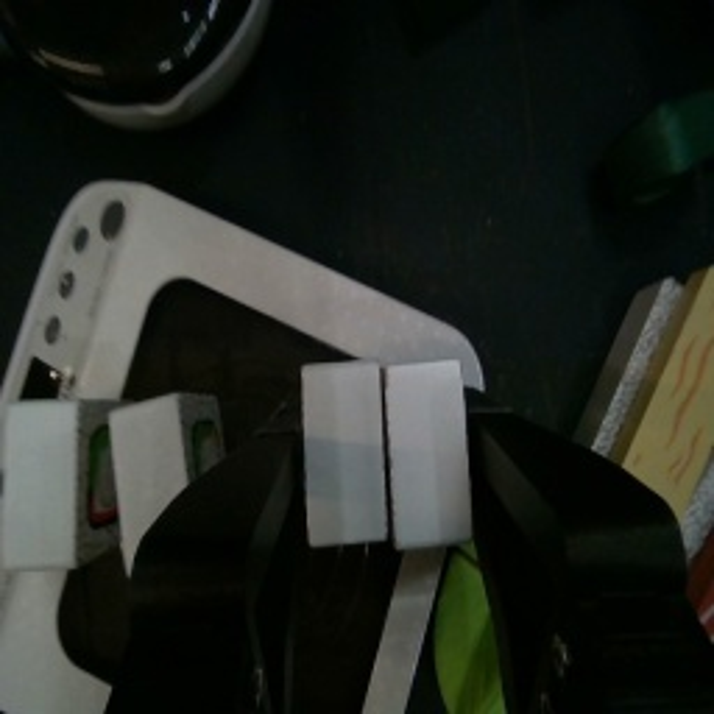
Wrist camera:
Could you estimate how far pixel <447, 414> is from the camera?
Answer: About 11.2 cm
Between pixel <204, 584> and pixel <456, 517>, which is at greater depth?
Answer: Pixel <456, 517>
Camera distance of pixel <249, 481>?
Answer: About 9.0 cm
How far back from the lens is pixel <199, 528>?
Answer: About 7.6 cm
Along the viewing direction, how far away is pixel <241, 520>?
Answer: About 7.8 cm
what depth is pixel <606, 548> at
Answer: About 7.2 cm
